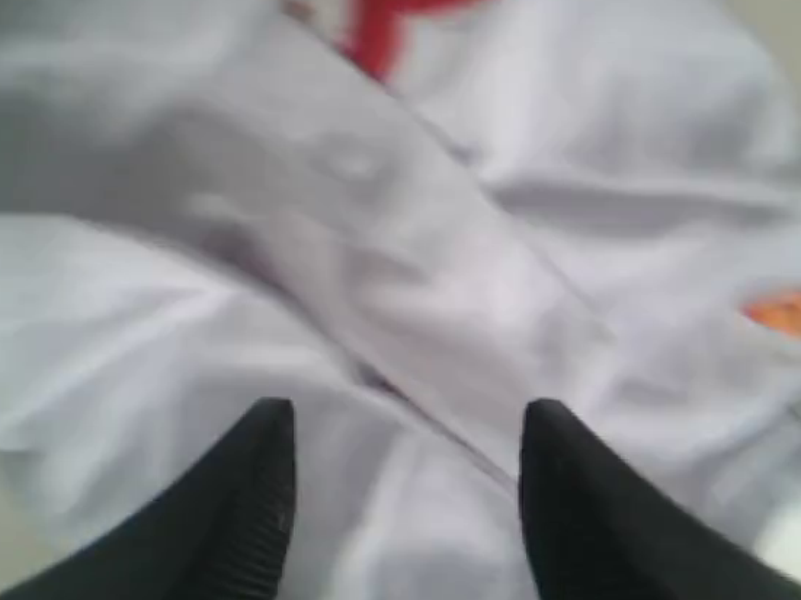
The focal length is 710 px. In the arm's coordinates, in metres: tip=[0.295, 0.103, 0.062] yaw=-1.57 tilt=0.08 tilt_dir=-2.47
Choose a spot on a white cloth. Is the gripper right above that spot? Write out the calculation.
White cloth: at (422, 266)
Where the gripper would land: (388, 259)
Offset right in the image ≈ 0.009 m
Offset up in the image ≈ -0.002 m
Image right, in the arm's axes = (cos(yaw), sin(yaw)) = (cos(-1.57), sin(-1.57)) = (0.001, -1.000)
Image up, in the arm's axes = (-sin(yaw), cos(yaw)) = (1.000, 0.001)
Move = offset right * image right + offset up * image up = 0.009 * (0.001, -1.000) + (-0.002) * (1.000, 0.001) = (-0.002, -0.009) m
Target = tip + move = (0.295, 0.103) + (-0.002, -0.009) = (0.293, 0.094) m
Distance to move = sqrt((-0.002)^2 + (-0.009)^2) = 0.009 m
Lined up (within 0.02 m)? 0.009 < 0.02, so yes
